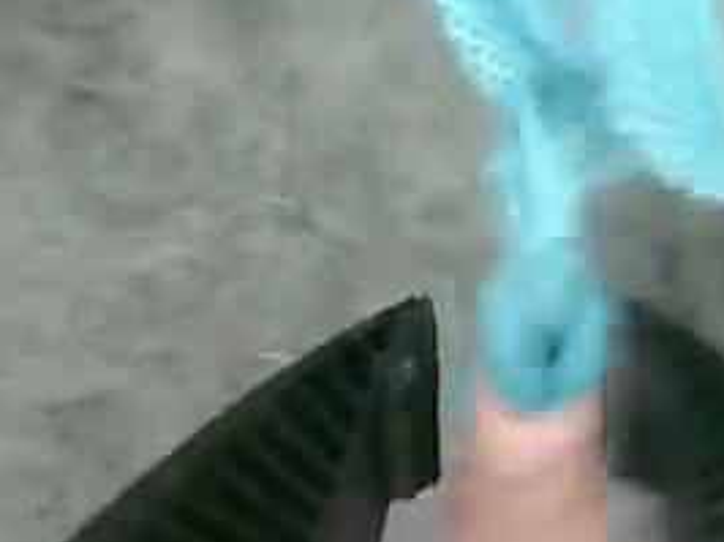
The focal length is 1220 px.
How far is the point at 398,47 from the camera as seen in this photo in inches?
7.01

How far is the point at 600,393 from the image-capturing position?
124mm

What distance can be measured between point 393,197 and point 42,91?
52mm

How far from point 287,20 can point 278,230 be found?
1.24 inches

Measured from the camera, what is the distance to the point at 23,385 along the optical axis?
0.198 meters

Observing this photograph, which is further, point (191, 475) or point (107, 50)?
point (107, 50)

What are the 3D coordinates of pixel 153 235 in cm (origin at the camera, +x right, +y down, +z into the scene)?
(-3.0, -0.6, 18.9)

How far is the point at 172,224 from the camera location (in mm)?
188

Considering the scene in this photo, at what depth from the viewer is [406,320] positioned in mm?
130

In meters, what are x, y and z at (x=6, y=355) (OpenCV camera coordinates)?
(-0.052, 0.012, 0.196)

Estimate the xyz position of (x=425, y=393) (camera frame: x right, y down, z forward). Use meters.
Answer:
(0.006, 0.012, 0.124)

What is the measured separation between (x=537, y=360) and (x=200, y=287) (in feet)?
0.265

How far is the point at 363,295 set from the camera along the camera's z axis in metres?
0.190

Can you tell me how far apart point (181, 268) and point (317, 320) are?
2.2 cm

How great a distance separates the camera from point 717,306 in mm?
188

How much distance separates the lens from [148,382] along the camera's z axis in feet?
0.644

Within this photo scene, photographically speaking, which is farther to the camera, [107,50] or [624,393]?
[107,50]

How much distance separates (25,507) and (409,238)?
2.86 inches

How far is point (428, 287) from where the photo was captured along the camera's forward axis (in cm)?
18.9

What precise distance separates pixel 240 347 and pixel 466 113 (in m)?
0.050
